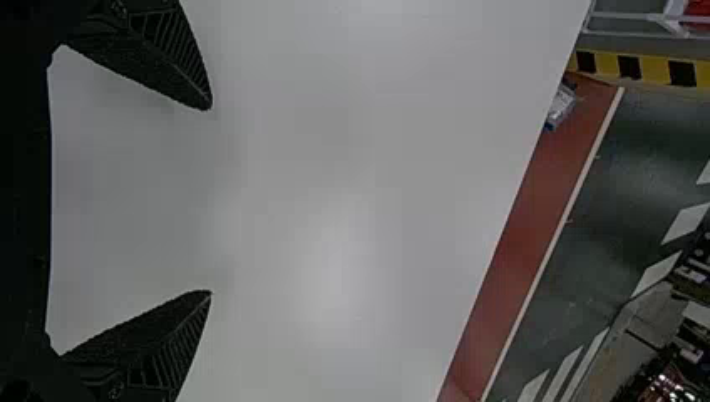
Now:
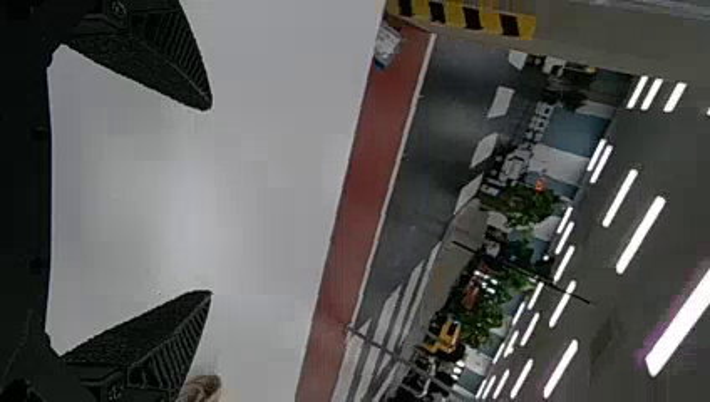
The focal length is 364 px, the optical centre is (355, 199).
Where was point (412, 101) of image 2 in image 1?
[586, 161]
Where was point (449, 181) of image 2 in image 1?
[629, 254]
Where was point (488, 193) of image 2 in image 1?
[688, 278]
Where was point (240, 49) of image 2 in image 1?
[368, 169]
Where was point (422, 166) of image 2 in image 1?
[592, 236]
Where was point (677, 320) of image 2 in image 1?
out of view
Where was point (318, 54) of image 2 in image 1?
[461, 164]
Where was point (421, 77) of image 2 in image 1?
[600, 136]
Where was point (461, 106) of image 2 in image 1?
[655, 168]
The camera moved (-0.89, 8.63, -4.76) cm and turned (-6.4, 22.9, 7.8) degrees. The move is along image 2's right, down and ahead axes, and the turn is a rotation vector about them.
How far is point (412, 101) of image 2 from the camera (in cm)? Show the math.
Match in image 1: (586, 161)
Lens distortion: small
Without the rotation = (586, 161) rotated by (6.4, -22.9, -7.8) degrees = (410, 109)
Parallax in y = 109 - 101 = 8 px, too small to triangulate
Depth ≈ 294.6 cm
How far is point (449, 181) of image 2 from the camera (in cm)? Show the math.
Match in image 1: (629, 254)
Lens distortion: small
Without the rotation = (629, 254) rotated by (6.4, -22.9, -7.8) degrees = (447, 185)
Parallax in y = 185 - 181 = 4 px, too small to triangulate
Depth ≈ 548.4 cm
